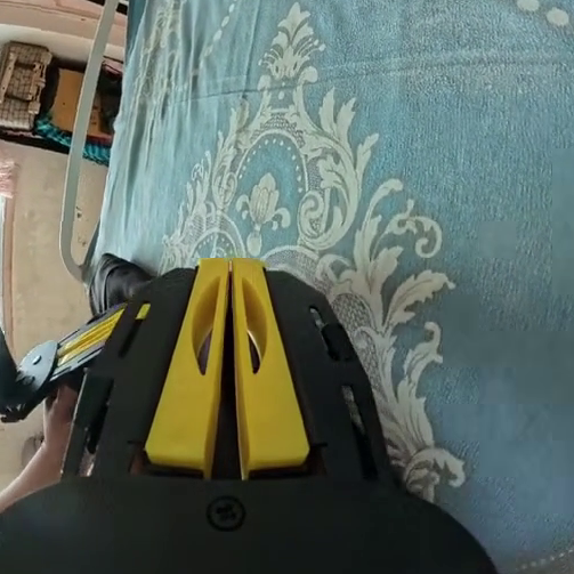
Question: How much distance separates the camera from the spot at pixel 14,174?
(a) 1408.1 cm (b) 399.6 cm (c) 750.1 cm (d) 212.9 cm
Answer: (d) 212.9 cm

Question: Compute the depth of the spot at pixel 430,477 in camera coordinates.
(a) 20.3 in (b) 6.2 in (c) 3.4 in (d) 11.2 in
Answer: (b) 6.2 in

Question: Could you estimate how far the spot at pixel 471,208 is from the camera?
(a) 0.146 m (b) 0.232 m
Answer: (a) 0.146 m

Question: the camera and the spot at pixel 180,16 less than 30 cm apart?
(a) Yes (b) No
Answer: (b) No

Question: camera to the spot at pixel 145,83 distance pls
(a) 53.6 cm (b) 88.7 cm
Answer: (a) 53.6 cm

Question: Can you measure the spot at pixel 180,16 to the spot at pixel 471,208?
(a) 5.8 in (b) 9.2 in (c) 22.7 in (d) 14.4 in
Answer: (c) 22.7 in

